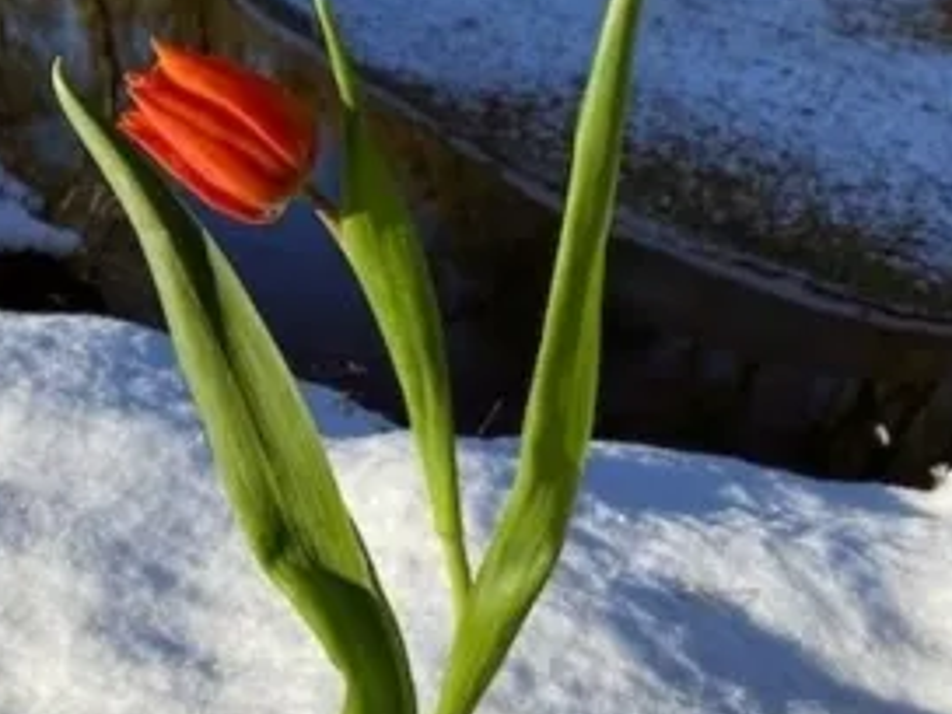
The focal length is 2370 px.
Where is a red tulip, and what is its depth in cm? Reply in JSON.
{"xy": [222, 131], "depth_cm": 48.8}
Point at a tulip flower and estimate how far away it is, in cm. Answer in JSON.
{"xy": [285, 442], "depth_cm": 53.3}
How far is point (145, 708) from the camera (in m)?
0.757
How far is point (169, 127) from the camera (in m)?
0.485
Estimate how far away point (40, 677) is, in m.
0.785
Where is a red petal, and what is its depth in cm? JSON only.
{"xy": [218, 131], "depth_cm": 48.8}
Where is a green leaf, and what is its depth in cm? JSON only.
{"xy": [554, 376], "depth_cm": 52.3}
